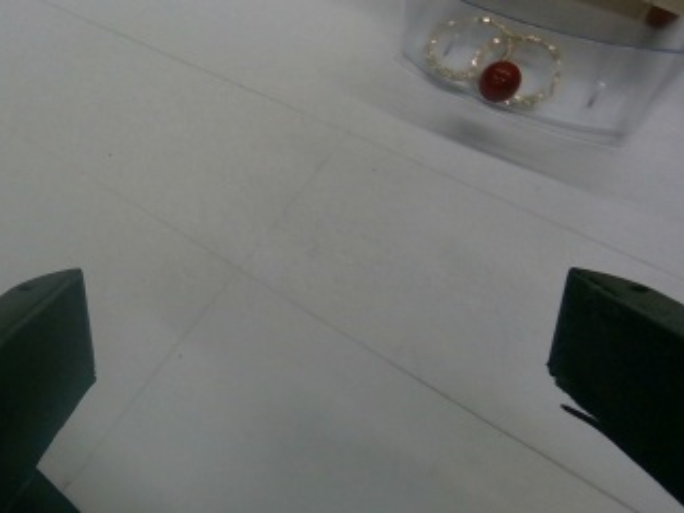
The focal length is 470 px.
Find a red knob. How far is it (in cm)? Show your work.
Location: (499, 80)
Edges: (500, 60), (500, 101)
Size in pixels = 101 - 60 = 41 px
True size ≈ 1.7 cm
Depth = focal length * true size / size in pixels = 470 * 1.7 / 41 = 19.5 cm
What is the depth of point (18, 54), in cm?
29.5
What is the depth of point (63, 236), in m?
0.226
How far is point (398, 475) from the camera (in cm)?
16.3
